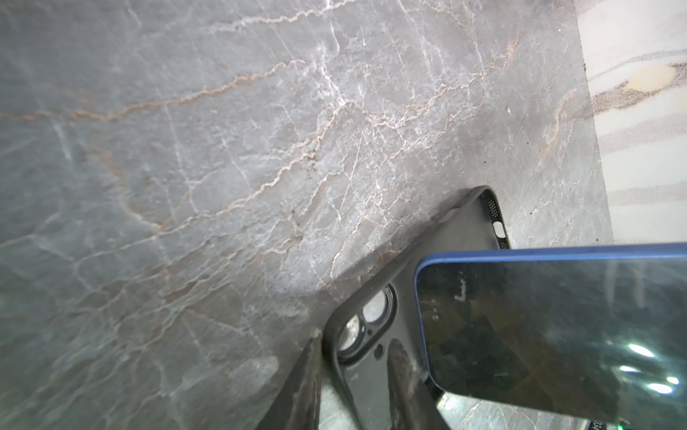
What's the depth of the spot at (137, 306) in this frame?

0.071 m

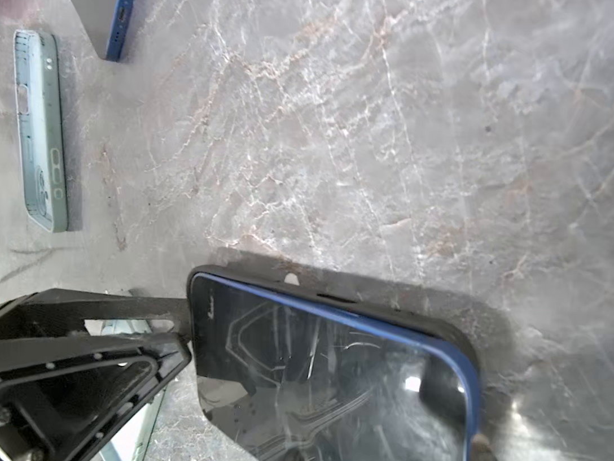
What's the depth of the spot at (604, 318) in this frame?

0.078 m

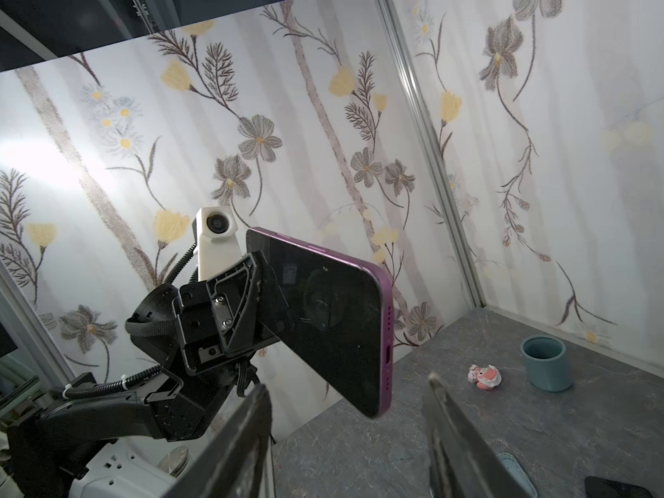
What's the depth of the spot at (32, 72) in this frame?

0.570 m

